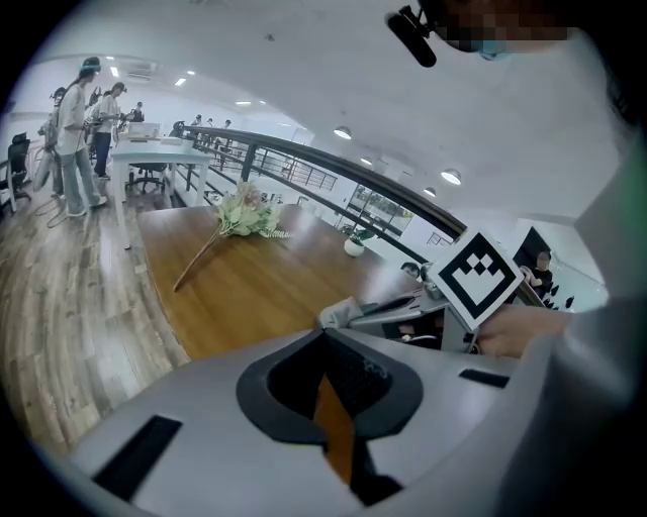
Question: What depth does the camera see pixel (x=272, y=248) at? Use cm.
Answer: 32.1

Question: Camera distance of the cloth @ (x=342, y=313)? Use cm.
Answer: 20.1

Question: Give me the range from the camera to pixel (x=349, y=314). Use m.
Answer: 0.199

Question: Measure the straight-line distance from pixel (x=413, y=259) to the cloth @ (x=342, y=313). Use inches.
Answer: 22.9

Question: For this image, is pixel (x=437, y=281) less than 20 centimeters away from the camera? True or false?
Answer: True

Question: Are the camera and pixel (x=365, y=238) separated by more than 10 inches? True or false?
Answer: True

